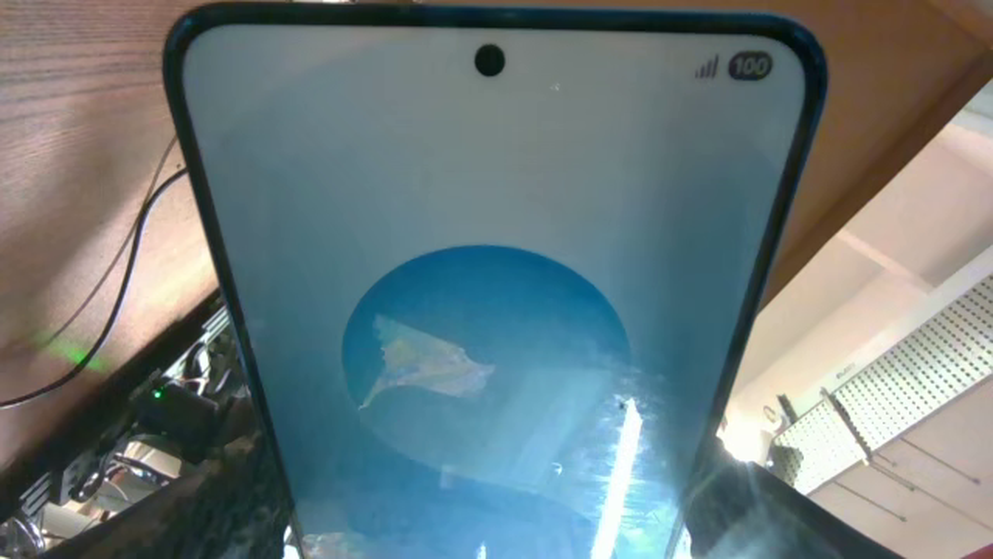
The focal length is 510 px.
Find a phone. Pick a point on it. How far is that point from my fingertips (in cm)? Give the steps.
Where the fingertips would meet: at (492, 459), depth ≈ 9.5 cm
Phone: at (494, 177), depth ≈ 6.5 cm
Ahead = object depth − fingertip depth = 6.5 − 9.5 = -3.0 cm
Right of the fingertips ≈ 0.1 cm
Down from the fingertips ≈ -4.7 cm
Total distance = √(ahead² + right² + down²) = √((-3.0)² + 0.1² + (-4.7)²) = 5.6 cm
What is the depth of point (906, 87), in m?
0.75
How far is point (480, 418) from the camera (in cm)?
8.2
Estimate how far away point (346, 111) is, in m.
0.06
